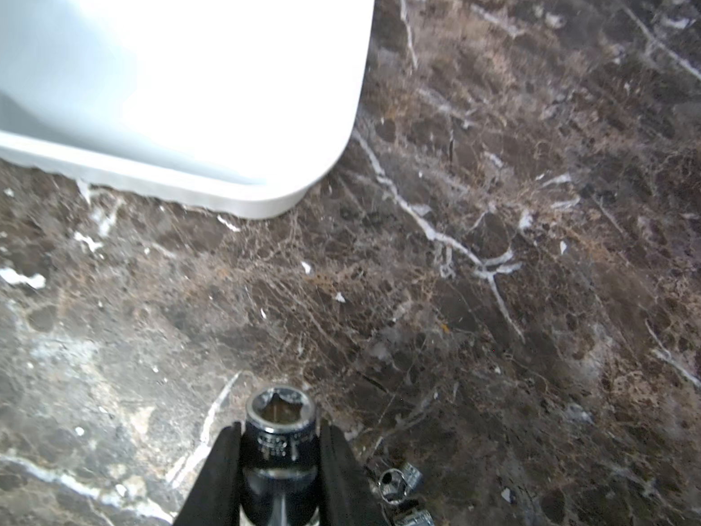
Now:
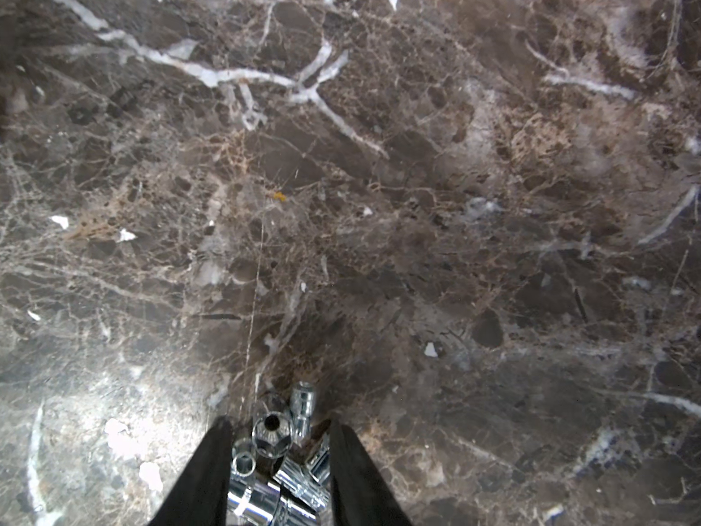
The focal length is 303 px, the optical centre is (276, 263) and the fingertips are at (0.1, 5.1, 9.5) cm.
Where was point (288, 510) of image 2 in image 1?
out of view
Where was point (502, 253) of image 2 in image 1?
[583, 455]
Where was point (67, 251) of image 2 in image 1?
[300, 286]
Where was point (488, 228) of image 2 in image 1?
[578, 431]
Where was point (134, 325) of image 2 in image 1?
[318, 355]
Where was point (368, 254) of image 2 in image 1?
[487, 399]
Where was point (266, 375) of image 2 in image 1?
[386, 441]
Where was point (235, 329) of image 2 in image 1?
[380, 397]
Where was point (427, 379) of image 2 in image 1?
[496, 515]
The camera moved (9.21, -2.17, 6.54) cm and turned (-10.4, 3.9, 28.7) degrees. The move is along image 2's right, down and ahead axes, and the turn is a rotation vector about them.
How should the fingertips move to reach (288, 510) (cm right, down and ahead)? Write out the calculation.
In image 1: out of view, so can't triangulate
Estimated depth ≈ 12.9 cm
Right of the camera ≈ 0.5 cm
Down from the camera ≈ 9.8 cm
Offset = (right, down, depth) - fingertips = (0.5, 9.8, 12.9) - (0.1, 5.1, 9.5) = (0.4, 4.7, 3.4) cm
Between the fingers? no
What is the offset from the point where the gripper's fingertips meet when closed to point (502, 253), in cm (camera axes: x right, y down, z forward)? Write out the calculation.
In image 1: (583, 455)
Lens distortion: small
Without the rotation = (583, 455) rotated by (10.4, -3.9, -28.7) degrees = (566, 236)
Parallax in x = 566 - 502 = 64 px
Pixels from centre = 566 - 276 = 290 px
Depth = (focal length · move right - pixels from centre · move ahead) / parallax = (303 · 9.21 - 290 · 6.54) / 64 = (2790.63 - 1896.6) / 64 = 894.03 / 64 = 14.0 cm
Right of the camera = (x - centre x) · depth / focal length = (502 - 276) · 14.0 / 303 = 10.4 cm
Down from the camera = (y - centre y) · depth / focal length = (253 - 263) · 14.0 / 303 = -0.5 cm
Offset = (right, down, depth) - fingertips = (10.4, -0.5, 14.0) - (0.1, 5.1, 9.5) = (10.3, -5.6, 4.5) cm
Between the fingers? no
